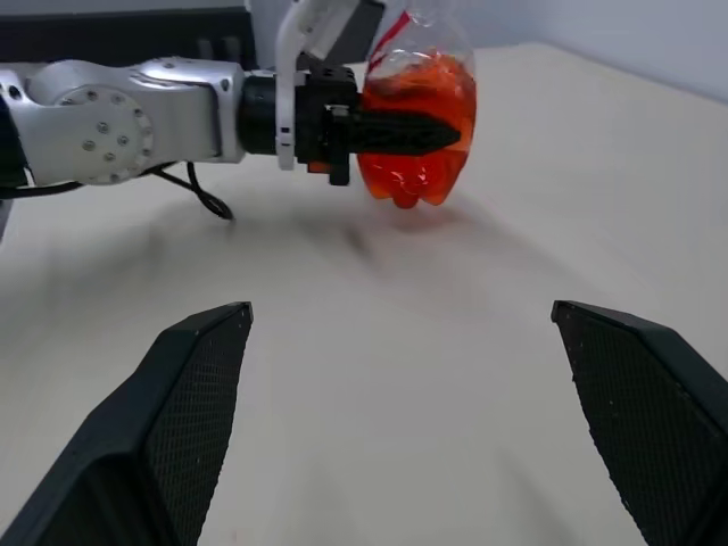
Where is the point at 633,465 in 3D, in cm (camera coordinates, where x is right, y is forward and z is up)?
(4.6, 7.5, -3.3)

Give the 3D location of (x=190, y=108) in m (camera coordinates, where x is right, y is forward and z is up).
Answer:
(-0.101, 0.271, 0.099)

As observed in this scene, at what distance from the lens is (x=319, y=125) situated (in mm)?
285

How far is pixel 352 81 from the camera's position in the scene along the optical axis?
0.29 meters

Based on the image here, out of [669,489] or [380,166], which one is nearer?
[669,489]

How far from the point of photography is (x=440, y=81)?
11.19 inches

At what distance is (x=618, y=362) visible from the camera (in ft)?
0.26

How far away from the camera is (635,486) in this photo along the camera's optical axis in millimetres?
74

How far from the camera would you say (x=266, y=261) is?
1.049 ft

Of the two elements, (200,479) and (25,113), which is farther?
(25,113)

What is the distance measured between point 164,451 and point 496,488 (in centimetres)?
17.3

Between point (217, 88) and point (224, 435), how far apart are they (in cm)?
24.5

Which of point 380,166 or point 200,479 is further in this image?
point 380,166

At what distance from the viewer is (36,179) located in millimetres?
257

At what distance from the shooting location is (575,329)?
3.76 inches

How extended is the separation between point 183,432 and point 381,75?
271 millimetres

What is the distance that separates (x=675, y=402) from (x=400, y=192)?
284 mm

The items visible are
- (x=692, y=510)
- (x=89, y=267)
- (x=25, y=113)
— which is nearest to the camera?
(x=692, y=510)

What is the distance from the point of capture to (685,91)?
61.0 centimetres

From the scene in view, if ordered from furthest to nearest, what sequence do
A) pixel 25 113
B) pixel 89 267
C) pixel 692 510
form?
1. pixel 89 267
2. pixel 25 113
3. pixel 692 510

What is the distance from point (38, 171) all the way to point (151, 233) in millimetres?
96

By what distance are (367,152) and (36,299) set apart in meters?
0.24

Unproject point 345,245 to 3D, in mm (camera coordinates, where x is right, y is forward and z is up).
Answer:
(-9, 334, 19)
